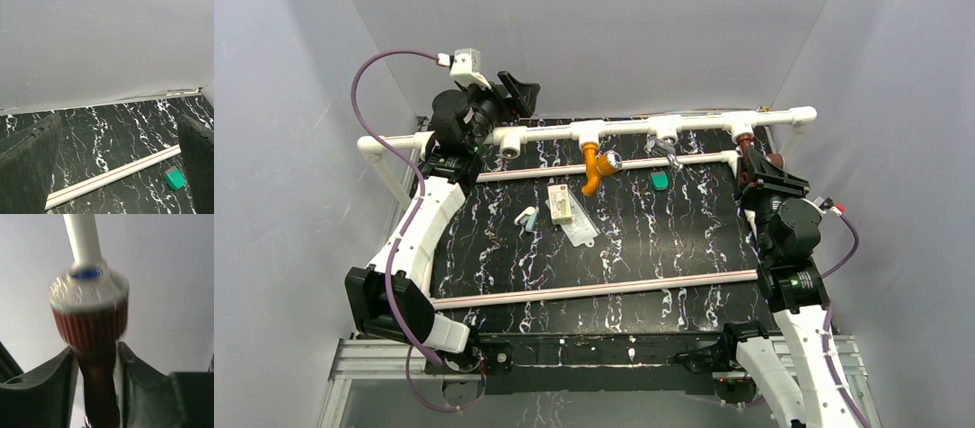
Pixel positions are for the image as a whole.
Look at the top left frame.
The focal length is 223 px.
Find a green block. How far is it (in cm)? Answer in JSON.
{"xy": [174, 177], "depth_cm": 57.0}
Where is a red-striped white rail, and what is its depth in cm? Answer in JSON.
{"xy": [113, 176], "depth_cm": 51.3}
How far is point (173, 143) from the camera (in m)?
0.677
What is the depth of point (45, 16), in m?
0.410
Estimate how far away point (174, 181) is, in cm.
56.3
